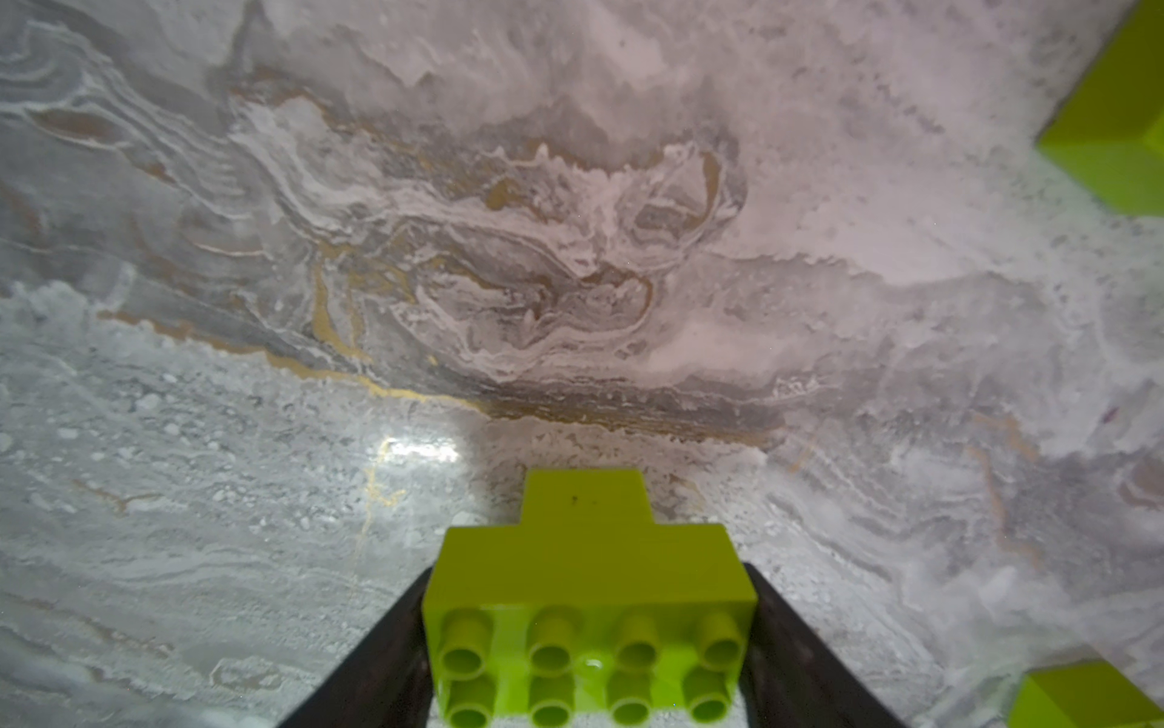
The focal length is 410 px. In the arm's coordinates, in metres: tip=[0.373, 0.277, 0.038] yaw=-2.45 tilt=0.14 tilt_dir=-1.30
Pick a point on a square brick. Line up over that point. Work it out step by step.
Square brick: pixel (585, 498)
Where the gripper would land: (585, 589)
Offset right in the image ≈ 0.001 m
Offset up in the image ≈ 0.014 m
Image right, in the arm's axes = (cos(yaw), sin(yaw)) = (cos(-2.45), sin(-2.45)) = (-0.770, -0.638)
Image up, in the arm's axes = (-sin(yaw), cos(yaw)) = (0.638, -0.770)
Move = offset right × image right + offset up × image up = 0.001 × (-0.770, -0.638) + 0.014 × (0.638, -0.770) = (0.008, -0.011) m
New position = tip + move = (0.373, 0.277) + (0.008, -0.011) = (0.381, 0.266) m
Distance to move = √(0.008² + (-0.011)²) = 0.014 m
Already lined up (within 0.02 m)? 0.014 < 0.02, so yes
